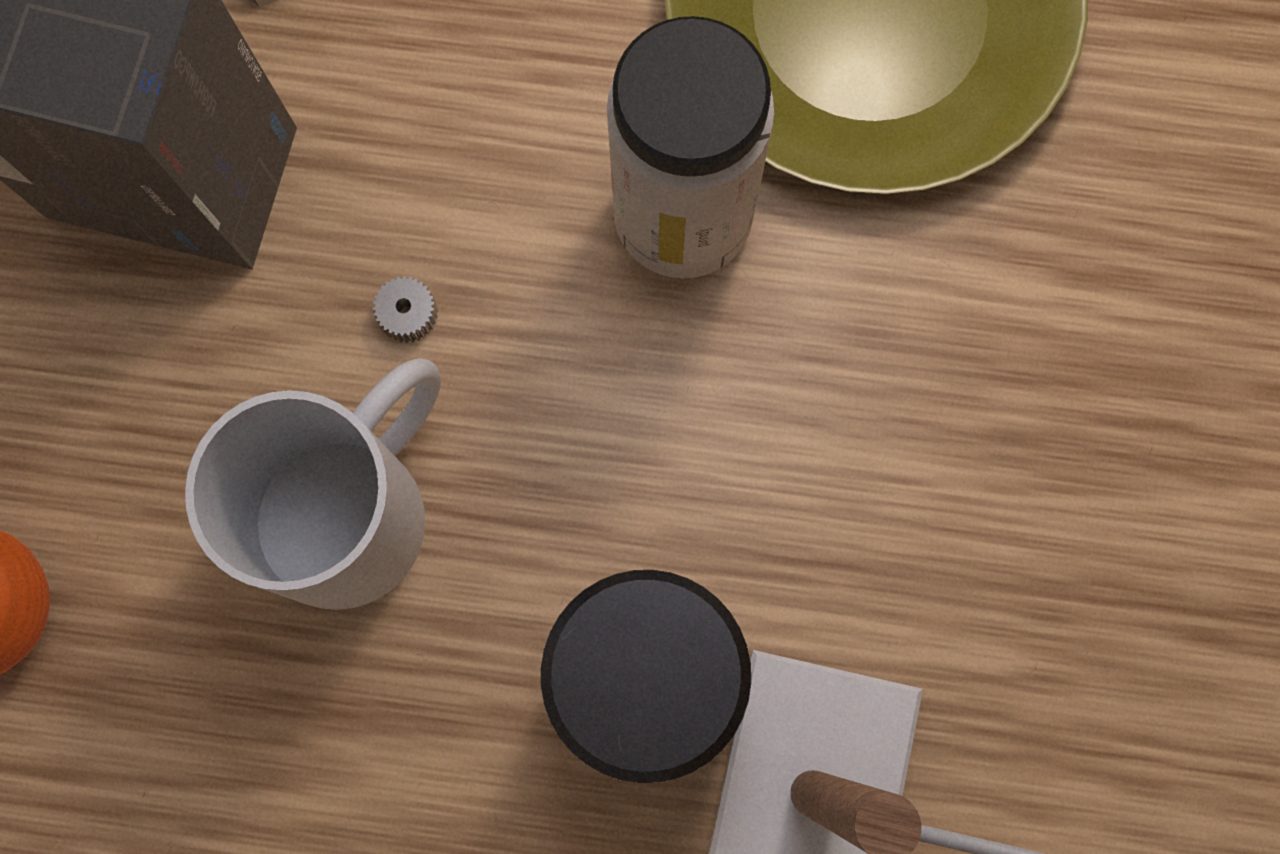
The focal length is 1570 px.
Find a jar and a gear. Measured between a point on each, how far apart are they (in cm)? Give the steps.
Jar: pixel (688, 144), depth ~ 54.9 cm
Gear: pixel (400, 299), depth ~ 67.3 cm
Offset in the image plane ~ 12.7 cm
Depth offset = 67.3 - 54.9 = 12.4 cm
Straight-line distance = sqrt(offset in the image plane**2 + depth offset**2) = sqrt(12.7**2 + 12.4**2) = 17.7 cm
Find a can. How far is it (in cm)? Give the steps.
Pixel: (646, 676)
Edges: (646, 570), (646, 782)
Apparent size = 782 - 570 = 212 px
Actual size ~ 7.3 cm
Depth = focal length * actual size / apparent size = 1570 * 7.3 / 212 = 54.1 cm
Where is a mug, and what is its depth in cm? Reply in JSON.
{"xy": [314, 492], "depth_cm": 66.7}
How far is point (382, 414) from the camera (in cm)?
59.1
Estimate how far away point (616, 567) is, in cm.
66.4
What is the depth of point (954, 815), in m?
0.64
